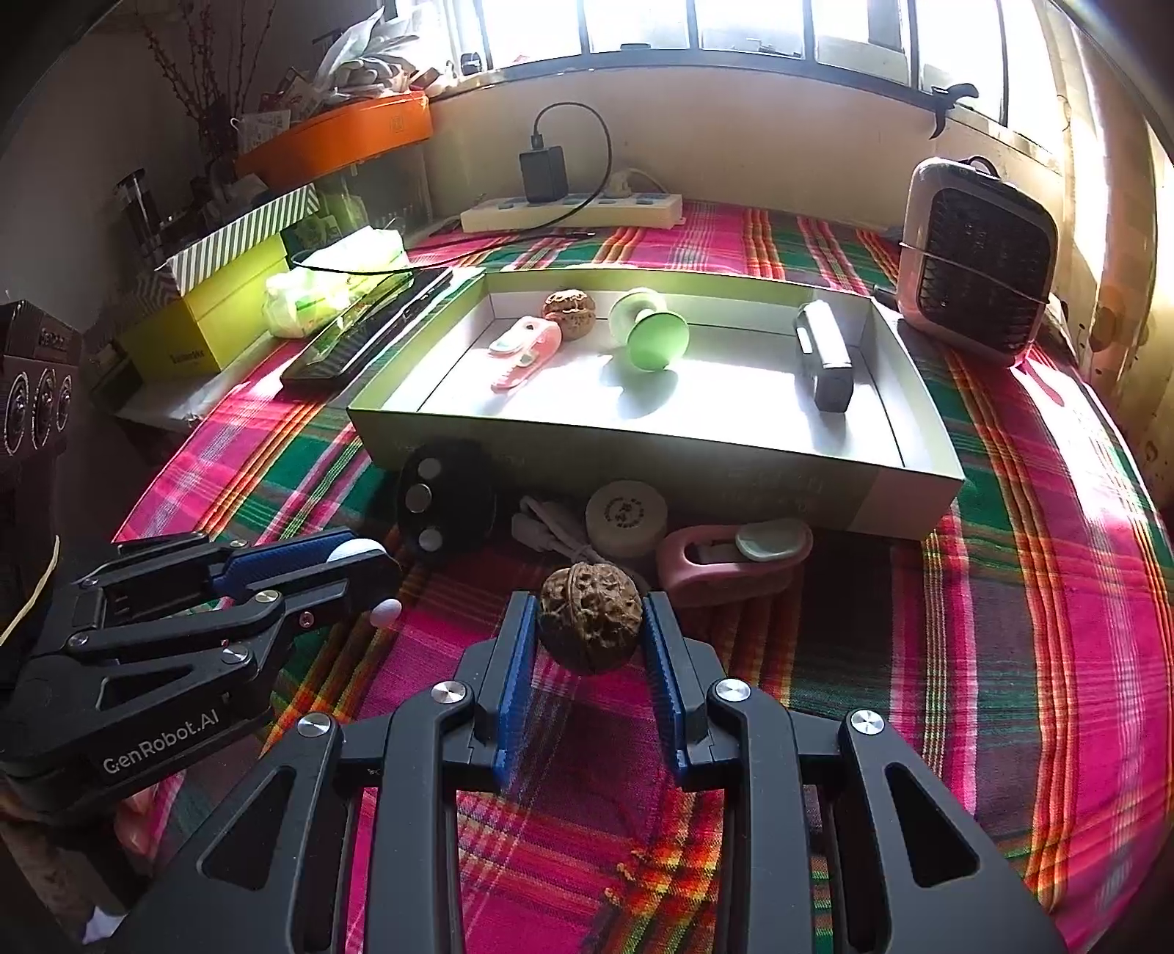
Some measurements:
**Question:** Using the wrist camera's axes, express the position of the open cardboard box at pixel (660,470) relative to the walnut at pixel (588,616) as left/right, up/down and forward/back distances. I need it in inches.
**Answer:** 1.0 inches to the right, 1.5 inches up, 1.6 inches forward

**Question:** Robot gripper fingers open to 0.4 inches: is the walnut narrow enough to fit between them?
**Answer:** No

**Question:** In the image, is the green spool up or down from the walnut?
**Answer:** Up

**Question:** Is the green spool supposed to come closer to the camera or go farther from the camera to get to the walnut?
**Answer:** Closer

